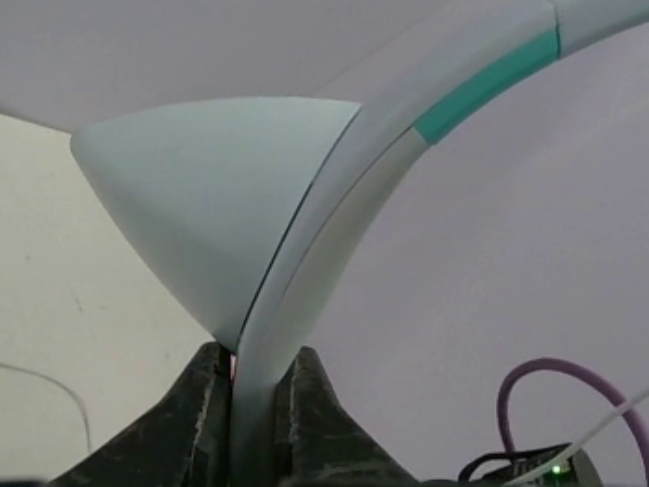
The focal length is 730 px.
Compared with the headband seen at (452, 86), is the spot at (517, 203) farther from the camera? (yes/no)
yes
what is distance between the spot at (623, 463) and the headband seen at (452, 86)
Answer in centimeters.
81.3 centimeters
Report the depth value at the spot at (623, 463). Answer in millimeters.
807 millimeters
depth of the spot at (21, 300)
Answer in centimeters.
68.2 centimeters
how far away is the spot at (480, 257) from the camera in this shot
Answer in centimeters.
92.0 centimeters
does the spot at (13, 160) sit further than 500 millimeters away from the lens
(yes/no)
yes
